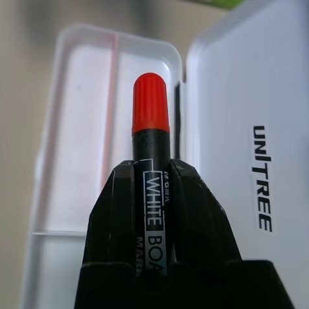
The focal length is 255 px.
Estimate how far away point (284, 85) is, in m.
0.128
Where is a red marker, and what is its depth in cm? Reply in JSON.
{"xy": [149, 122], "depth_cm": 11.6}
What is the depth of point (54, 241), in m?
0.148
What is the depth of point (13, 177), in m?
0.153
